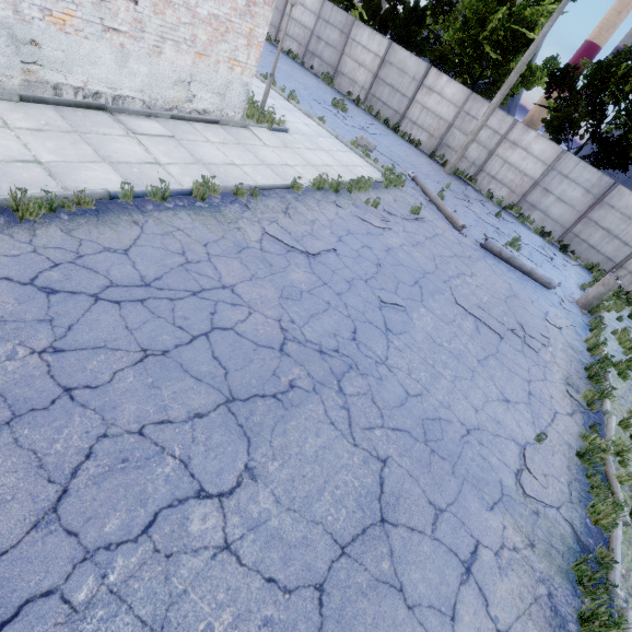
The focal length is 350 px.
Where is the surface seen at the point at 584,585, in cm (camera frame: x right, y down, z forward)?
(333, 333, 429)

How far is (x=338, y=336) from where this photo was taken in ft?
18.8

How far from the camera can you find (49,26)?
20.4 ft

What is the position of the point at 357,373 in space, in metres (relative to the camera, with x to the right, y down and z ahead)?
(0.63, 0.87, 5.30)

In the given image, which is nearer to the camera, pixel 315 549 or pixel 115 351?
pixel 315 549

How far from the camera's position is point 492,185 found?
19.5 meters

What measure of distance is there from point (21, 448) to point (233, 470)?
1784mm

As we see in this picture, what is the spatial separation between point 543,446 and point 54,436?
22.6 ft

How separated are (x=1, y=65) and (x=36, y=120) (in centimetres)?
102

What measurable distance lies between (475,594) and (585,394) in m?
6.01

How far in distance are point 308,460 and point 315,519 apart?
1.96ft

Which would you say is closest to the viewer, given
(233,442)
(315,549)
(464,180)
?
(315,549)

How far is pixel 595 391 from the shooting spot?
7.56 m

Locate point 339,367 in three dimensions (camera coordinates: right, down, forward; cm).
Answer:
(36, 77, 523)

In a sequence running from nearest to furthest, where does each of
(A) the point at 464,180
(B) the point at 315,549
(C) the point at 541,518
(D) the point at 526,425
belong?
(B) the point at 315,549, (C) the point at 541,518, (D) the point at 526,425, (A) the point at 464,180

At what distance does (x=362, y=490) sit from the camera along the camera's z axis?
13.2 feet

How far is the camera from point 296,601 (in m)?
3.07

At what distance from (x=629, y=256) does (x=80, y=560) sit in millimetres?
22936

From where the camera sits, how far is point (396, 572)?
3.57 m

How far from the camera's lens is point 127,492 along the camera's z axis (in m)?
3.12

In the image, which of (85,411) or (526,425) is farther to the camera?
(526,425)

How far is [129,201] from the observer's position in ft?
19.1

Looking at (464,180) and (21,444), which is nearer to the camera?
(21,444)
